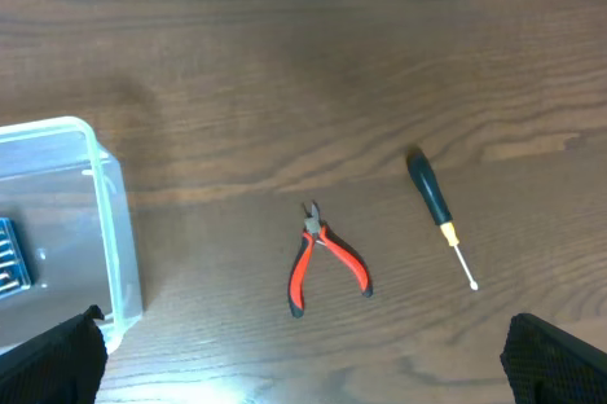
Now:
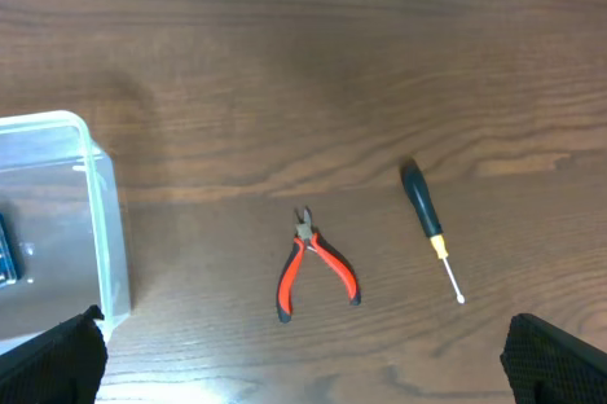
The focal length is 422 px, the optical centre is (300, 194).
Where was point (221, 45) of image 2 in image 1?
[220, 44]
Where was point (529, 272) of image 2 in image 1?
[543, 255]
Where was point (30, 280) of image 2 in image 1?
[44, 285]
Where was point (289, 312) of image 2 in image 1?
[301, 307]
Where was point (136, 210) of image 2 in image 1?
[144, 213]
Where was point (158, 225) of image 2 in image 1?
[167, 227]
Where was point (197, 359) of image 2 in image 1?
[212, 357]
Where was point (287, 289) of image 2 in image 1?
[299, 284]
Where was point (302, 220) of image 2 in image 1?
[309, 214]
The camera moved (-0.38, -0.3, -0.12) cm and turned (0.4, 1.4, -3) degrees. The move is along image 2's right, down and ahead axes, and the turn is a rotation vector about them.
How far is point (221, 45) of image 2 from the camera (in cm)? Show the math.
Match in image 1: (220, 44)
Lens distortion: small
With the camera's turn undone = (220, 44) rotated by (-0.4, -1.4, 3) degrees = (217, 42)
Disparity in x = 217 - 221 = -4 px, too small to triangulate
Depth by eye: about 45.0 cm
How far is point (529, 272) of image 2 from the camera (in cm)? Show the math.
Match in image 1: (543, 255)
Lens distortion: small
With the camera's turn undone = (543, 255) rotated by (-0.4, -1.4, 3) degrees = (526, 269)
Disparity in x = 526 - 529 = -3 px, too small to triangulate
Depth by eye: about 45.0 cm
